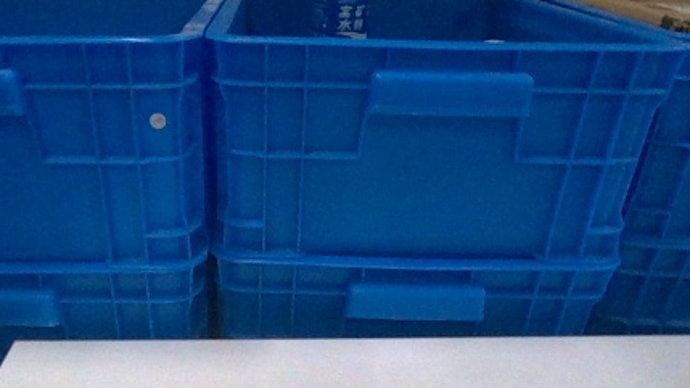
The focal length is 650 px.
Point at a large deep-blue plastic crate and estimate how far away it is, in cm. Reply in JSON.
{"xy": [480, 129], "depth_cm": 44.7}
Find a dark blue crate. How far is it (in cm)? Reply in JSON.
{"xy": [673, 285], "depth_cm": 54.8}
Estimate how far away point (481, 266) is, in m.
0.494
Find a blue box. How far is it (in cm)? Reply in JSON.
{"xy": [272, 298], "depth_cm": 51.7}
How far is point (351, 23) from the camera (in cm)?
72.8
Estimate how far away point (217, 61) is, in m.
0.428
